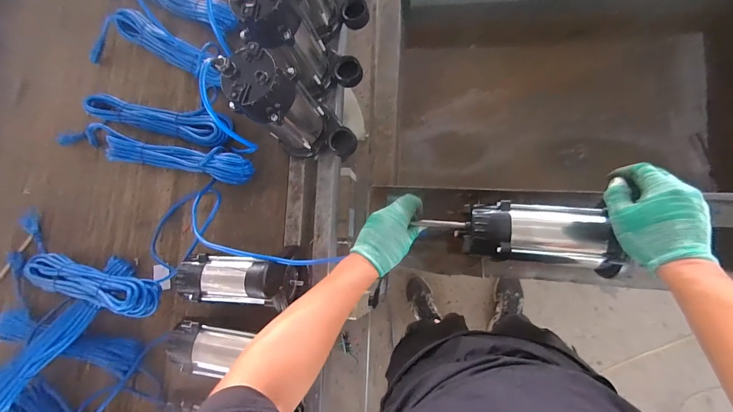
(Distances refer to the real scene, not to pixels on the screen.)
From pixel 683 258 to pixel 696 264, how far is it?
0.011 meters

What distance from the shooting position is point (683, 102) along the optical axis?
2.397ft

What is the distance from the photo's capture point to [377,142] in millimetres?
623

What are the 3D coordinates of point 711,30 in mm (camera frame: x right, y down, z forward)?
(730, -370, 663)

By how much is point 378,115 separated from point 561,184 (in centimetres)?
46.1

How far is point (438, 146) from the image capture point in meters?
0.790

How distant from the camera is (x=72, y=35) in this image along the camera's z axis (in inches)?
29.88

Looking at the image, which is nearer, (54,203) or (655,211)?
(655,211)

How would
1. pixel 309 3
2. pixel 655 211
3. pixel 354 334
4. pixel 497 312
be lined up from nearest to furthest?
pixel 655 211 → pixel 309 3 → pixel 497 312 → pixel 354 334

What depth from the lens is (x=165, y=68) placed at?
2.436 ft

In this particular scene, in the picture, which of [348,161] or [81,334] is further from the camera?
[348,161]

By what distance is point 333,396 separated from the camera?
4.316ft

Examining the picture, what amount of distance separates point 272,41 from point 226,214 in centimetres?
36.0

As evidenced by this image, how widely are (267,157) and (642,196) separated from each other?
0.620 m

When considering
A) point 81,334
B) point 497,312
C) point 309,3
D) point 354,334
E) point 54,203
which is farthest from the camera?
point 354,334

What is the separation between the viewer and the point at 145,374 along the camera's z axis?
2.097 ft

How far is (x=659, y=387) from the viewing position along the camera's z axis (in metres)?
1.076

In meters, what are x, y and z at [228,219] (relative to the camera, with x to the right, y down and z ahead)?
(-0.294, 0.029, 0.668)

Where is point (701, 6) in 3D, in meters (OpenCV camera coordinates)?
(0.723, -0.430, 0.678)

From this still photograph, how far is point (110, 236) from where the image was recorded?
0.721 meters

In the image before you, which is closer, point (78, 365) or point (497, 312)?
point (78, 365)

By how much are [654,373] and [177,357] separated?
1.461m

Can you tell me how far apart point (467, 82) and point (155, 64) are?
74.3cm
